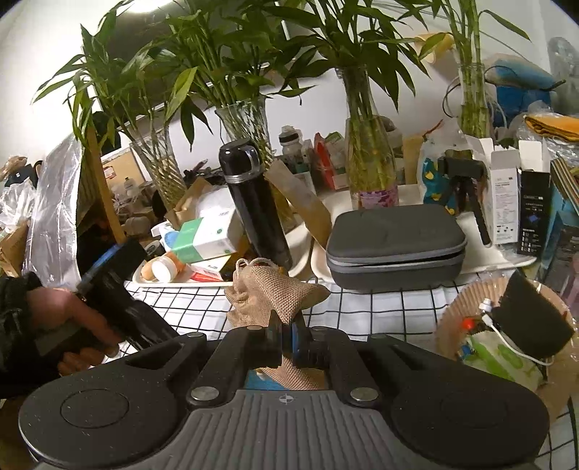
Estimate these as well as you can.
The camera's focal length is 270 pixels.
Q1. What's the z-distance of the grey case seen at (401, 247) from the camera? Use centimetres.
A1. 34.2

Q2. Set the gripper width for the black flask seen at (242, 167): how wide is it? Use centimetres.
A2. 5.9

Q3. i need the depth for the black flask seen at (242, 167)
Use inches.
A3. 14.5

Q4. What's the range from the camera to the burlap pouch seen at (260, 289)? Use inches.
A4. 5.8

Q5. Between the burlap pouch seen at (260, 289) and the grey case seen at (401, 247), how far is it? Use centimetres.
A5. 26.0

